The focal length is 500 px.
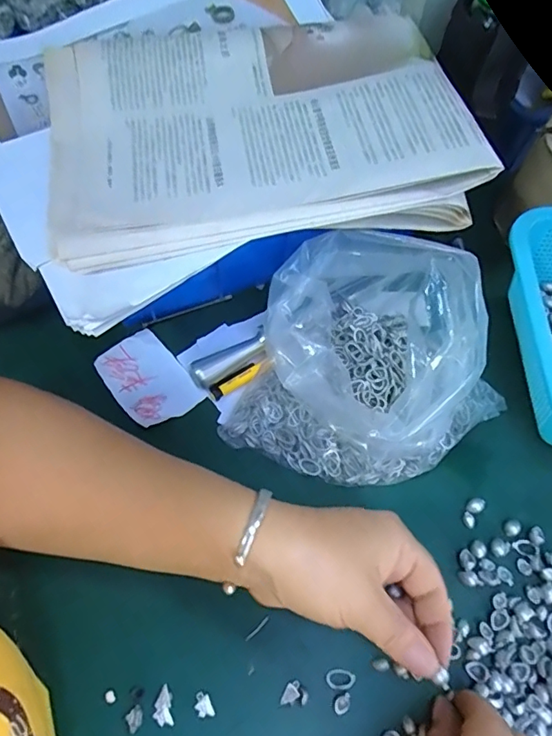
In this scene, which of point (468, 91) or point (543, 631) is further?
point (468, 91)

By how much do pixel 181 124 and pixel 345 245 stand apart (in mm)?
141

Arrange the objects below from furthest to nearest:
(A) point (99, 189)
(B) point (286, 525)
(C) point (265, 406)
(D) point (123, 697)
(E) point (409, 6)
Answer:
(E) point (409, 6) > (C) point (265, 406) > (A) point (99, 189) > (D) point (123, 697) > (B) point (286, 525)

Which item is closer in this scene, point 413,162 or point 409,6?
point 413,162

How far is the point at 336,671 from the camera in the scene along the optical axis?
0.975ft

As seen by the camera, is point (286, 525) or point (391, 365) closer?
point (286, 525)

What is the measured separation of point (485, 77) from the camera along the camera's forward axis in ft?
1.140

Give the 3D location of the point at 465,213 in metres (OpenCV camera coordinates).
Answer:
(0.130, -0.106, 0.346)

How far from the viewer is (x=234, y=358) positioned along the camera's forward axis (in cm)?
37.4

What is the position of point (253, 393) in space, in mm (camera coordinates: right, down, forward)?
(-16, 18, 366)

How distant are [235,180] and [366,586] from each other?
0.251 metres

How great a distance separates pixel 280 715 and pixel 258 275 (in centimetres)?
29.9

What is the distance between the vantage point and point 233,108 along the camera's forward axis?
35.8 centimetres

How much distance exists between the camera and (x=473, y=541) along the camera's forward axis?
337 millimetres

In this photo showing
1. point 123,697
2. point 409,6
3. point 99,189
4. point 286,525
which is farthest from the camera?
point 409,6

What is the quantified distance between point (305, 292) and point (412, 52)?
187mm

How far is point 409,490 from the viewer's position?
0.349 meters

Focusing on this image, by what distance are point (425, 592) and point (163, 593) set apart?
0.507ft

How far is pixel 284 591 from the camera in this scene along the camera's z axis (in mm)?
252

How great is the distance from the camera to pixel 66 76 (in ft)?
1.165

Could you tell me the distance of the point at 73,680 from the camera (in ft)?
0.942

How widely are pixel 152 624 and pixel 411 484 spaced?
0.189m

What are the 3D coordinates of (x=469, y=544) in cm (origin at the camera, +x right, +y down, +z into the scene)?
(12.9, 11.8, 33.6)
